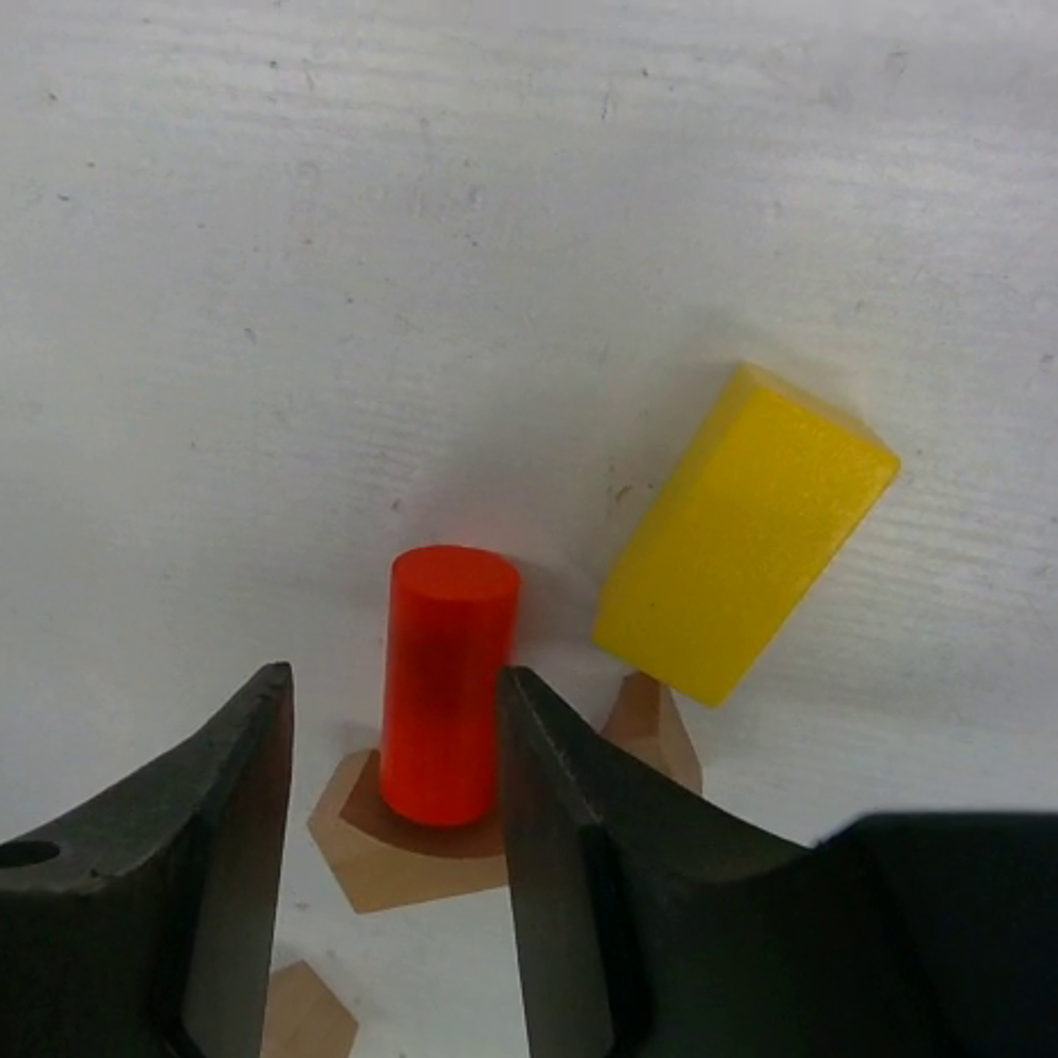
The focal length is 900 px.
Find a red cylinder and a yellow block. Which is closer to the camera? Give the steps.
Red cylinder: pixel (452, 593), depth ≈ 15.9 cm
Yellow block: pixel (783, 473), depth ≈ 13.3 cm
Compare the depths: 13.3 < 15.9
Answer: yellow block
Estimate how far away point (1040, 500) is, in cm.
14.7
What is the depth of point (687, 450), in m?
0.156
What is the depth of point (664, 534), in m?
0.142
